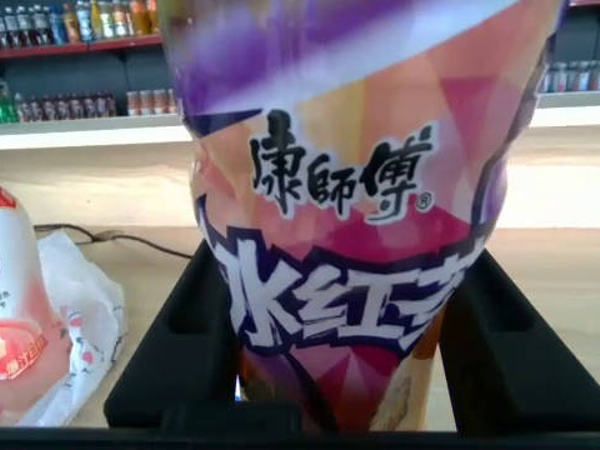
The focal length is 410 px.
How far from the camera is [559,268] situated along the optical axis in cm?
46.7

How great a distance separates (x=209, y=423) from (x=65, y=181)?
0.718 m

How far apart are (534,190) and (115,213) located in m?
0.632

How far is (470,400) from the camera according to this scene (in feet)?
0.273

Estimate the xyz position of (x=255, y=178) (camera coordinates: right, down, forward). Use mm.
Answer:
(-7, -7, 63)

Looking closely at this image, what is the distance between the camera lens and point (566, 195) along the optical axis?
1.771ft

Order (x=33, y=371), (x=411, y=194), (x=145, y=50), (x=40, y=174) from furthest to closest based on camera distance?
(x=145, y=50), (x=40, y=174), (x=33, y=371), (x=411, y=194)

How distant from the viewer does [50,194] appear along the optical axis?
2.262ft

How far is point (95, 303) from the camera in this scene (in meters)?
0.383

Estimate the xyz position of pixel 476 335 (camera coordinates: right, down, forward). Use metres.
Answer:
(0.035, 0.022, 0.081)

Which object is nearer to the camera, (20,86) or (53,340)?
(53,340)

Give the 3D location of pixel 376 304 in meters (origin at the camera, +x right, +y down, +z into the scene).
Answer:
(0.014, 0.014, 0.071)

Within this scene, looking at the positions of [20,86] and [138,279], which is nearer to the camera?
[138,279]

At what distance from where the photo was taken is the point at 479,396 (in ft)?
0.259

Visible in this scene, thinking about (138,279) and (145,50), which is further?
(145,50)

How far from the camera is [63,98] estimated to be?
2.011 metres

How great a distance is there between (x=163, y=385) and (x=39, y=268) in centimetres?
30.9

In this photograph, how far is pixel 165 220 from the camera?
665 mm

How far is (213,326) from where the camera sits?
0.082 metres

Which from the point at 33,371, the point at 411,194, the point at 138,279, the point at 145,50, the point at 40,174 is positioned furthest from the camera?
the point at 145,50

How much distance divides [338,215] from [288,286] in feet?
0.053

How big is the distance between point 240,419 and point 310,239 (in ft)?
0.095

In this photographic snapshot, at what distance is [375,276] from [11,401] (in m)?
0.366
